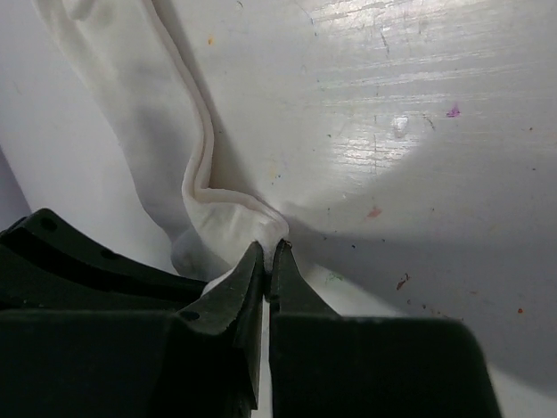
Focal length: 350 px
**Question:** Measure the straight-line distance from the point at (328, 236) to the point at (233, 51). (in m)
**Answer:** About 0.081m.

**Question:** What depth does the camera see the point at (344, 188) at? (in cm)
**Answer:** About 12.5cm.

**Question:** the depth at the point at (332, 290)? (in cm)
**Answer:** About 15.1cm.

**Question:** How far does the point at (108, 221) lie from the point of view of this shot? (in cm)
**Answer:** About 32.3cm.

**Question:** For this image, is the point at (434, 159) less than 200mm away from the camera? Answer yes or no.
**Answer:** Yes.

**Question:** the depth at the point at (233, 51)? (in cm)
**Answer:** About 13.4cm.

